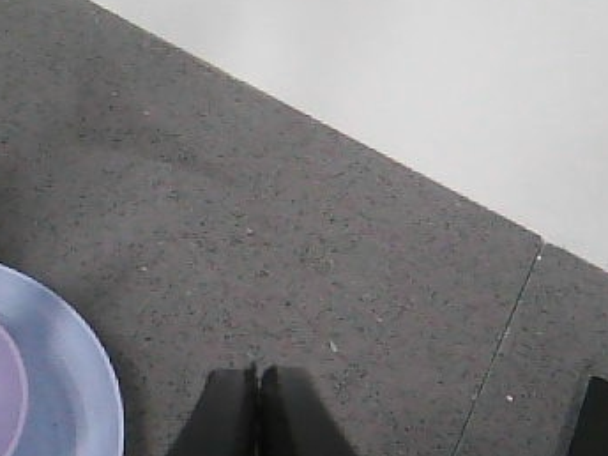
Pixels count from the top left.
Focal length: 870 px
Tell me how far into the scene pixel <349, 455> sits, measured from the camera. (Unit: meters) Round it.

0.09 meters

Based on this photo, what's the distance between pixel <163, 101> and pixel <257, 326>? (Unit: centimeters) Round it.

22 centimeters

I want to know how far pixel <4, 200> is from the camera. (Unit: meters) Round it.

0.56 meters

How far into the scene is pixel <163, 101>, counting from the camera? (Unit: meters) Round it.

0.67 meters

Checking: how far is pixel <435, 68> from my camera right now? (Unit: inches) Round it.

24 inches

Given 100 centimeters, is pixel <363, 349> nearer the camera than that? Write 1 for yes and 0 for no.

1

